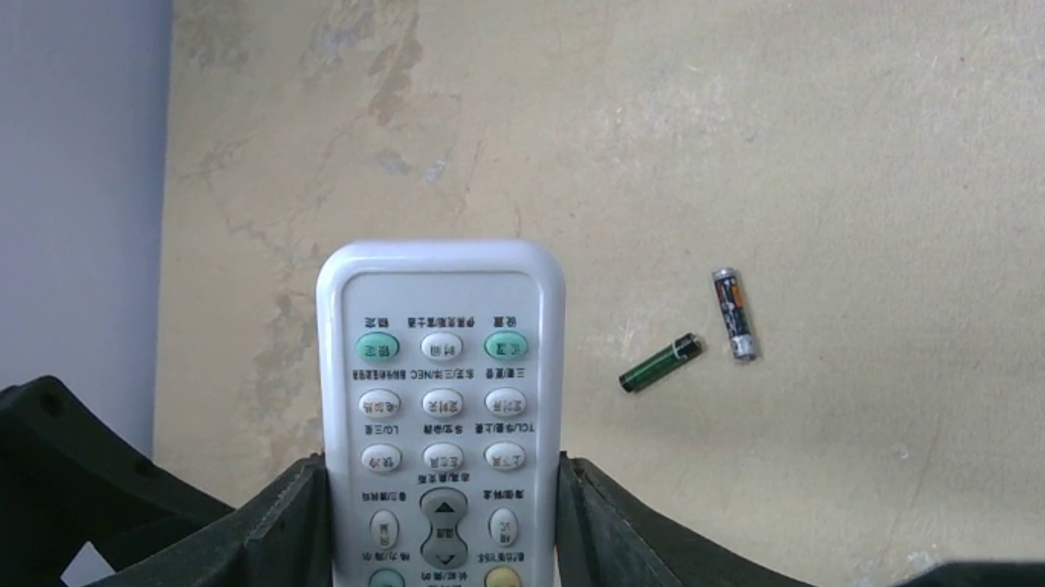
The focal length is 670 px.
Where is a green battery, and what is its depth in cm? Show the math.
Pixel: (683, 350)
Endpoints: (623, 388), (699, 340)
Apparent size = sqrt((699 - 623)**2 + (388 - 340)**2) = 90 px
Actual size ~ 4.4 cm
Depth = focal length * actual size / apparent size = 670 * 4.4 / 90 = 32.8 cm
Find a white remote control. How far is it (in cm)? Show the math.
Pixel: (440, 309)
Endpoints: (329, 476), (555, 476)
Apparent size = 555 - 329 = 226 px
Actual size ~ 4.6 cm
Depth = focal length * actual size / apparent size = 670 * 4.6 / 226 = 13.6 cm
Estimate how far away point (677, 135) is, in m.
0.331
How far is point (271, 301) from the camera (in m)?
0.517
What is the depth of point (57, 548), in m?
0.188
